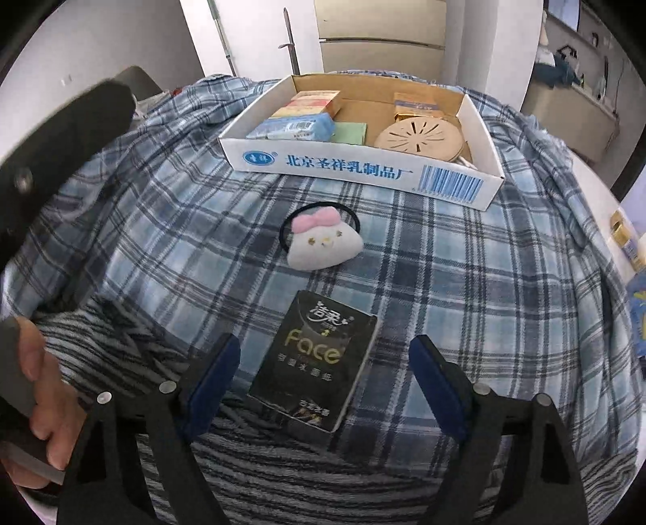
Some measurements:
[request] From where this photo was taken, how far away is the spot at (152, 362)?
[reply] Maybe 0.116m.
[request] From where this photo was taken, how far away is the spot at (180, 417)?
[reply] Maybe 0.056m.
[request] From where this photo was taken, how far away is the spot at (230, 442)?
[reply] Maybe 0.097m.
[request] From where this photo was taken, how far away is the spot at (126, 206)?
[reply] Maybe 0.219m.
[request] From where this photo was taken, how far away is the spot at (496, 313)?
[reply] Maybe 0.135m.
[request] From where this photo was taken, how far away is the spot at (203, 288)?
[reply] Maybe 0.164m.
